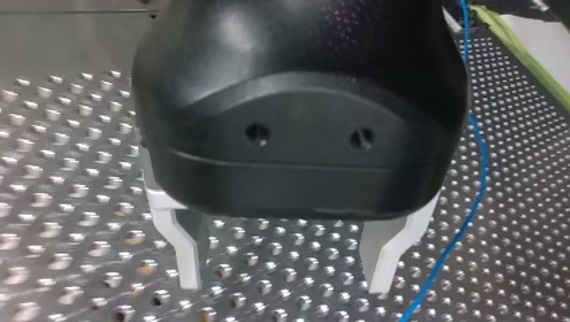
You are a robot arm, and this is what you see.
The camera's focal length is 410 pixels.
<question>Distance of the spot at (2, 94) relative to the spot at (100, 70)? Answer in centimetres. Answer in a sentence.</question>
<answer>The distance of the spot at (100, 70) from the spot at (2, 94) is about 6.4 centimetres.</answer>
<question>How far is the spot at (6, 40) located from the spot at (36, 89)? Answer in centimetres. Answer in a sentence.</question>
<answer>The spot at (36, 89) lies at a distance from the spot at (6, 40) of about 4.6 centimetres.</answer>
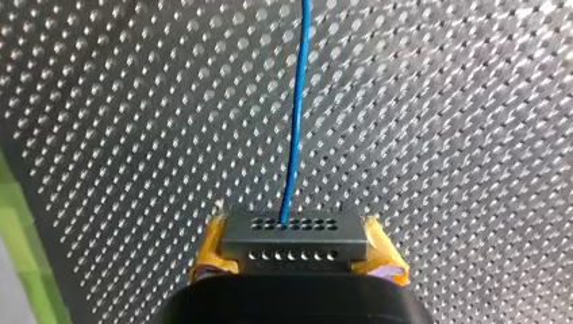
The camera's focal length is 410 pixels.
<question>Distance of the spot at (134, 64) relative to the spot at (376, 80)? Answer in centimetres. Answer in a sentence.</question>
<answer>The distance of the spot at (376, 80) from the spot at (134, 64) is about 21.9 centimetres.</answer>
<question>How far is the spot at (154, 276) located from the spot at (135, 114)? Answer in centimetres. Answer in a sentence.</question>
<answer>The spot at (135, 114) lies at a distance from the spot at (154, 276) of about 19.0 centimetres.</answer>
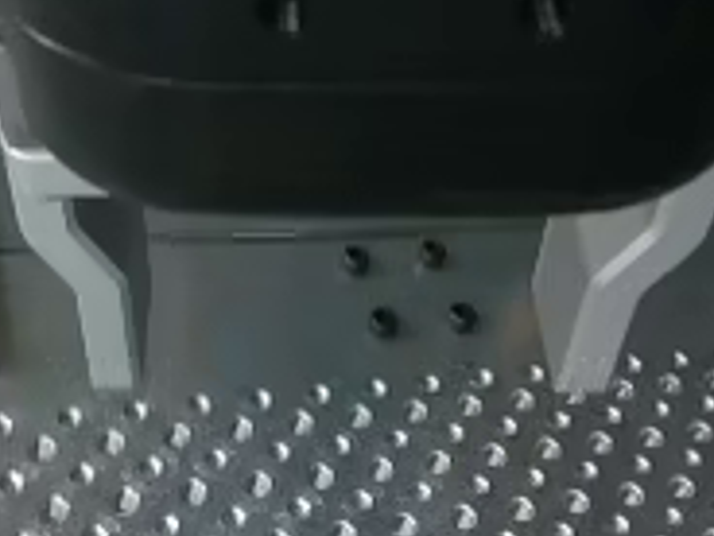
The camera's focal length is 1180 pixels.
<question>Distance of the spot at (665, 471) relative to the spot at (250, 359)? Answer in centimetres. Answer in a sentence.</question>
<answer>The distance of the spot at (250, 359) from the spot at (665, 471) is about 14.0 centimetres.</answer>
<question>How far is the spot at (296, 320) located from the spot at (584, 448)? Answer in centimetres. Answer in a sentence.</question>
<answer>The spot at (584, 448) lies at a distance from the spot at (296, 320) of about 10.2 centimetres.</answer>
